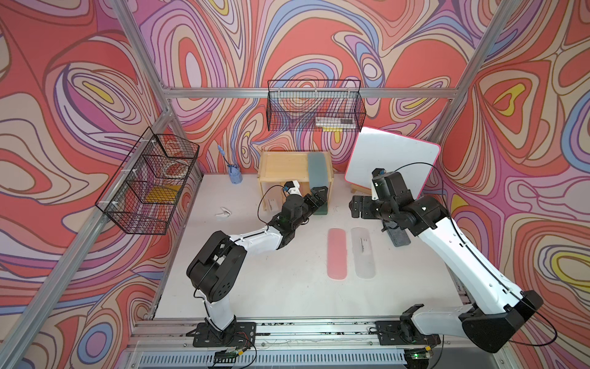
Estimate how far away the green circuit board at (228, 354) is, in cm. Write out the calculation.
True size: about 9.2 cm
Edges: (214, 354), (242, 354)
Size in pixels = 242 - 214 = 28 px
Focal length: about 230 px
Distance = focal length * true size / size in pixels = 230 * 9.2 / 28 = 75.6 cm
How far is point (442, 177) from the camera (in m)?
1.029
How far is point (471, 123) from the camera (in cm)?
85.2
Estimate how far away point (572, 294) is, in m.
0.550
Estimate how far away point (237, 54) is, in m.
0.832
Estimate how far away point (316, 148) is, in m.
1.161
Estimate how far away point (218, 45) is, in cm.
80.8
